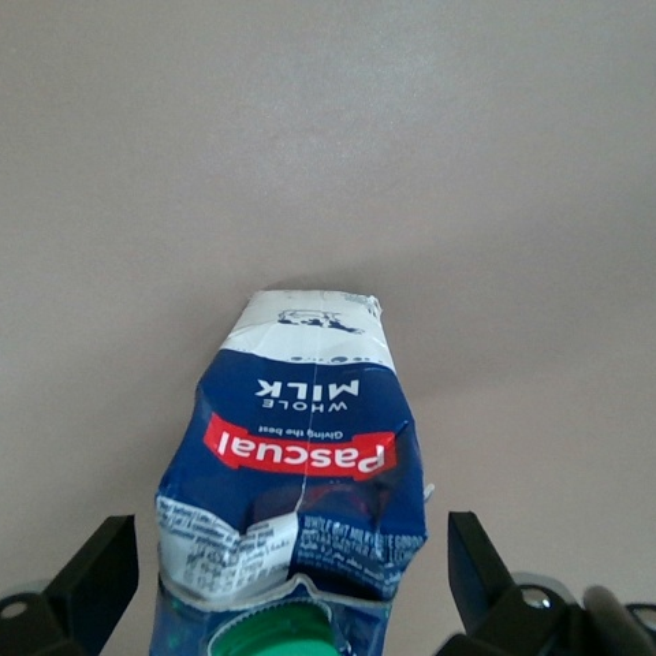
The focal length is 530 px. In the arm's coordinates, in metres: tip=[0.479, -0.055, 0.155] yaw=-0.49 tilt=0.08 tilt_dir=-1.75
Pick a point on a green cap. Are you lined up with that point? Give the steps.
Green cap: pixel (283, 632)
Where the gripper would land: (292, 522)
Offset right in the picture: about -0.001 m
Offset up in the picture: about -0.004 m
Picture right, in the arm's axes = (cos(yaw), sin(yaw)) = (cos(-0.49), sin(-0.49)) = (0.882, -0.471)
Picture up, in the arm's axes = (-sin(yaw), cos(yaw)) = (0.471, 0.882)
Move = offset right * picture right + offset up * picture up = -0.001 * (0.882, -0.471) + (-0.004) * (0.471, 0.882) = (-0.003, -0.003) m
Target = tip + move = (0.479, -0.055) + (-0.003, -0.003) = (0.476, -0.058) m
Distance to move = sqrt((-0.003)^2 + (-0.003)^2) = 0.004 m
Lined up (within 0.02 m)? 0.004 < 0.02, so yes
